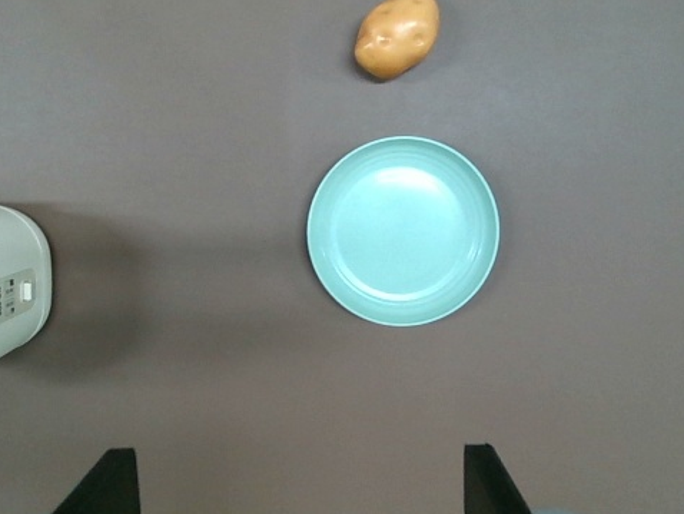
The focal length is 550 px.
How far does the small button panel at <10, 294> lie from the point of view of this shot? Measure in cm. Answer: 51.7 centimetres
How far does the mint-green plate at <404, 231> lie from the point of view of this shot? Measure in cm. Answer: 59.1 centimetres
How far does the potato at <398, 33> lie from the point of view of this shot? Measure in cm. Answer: 51.6 centimetres
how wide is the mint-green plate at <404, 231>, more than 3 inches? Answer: yes
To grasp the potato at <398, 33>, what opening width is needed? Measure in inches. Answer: 3.6 inches
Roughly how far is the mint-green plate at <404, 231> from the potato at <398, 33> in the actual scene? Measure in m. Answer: 0.198 metres
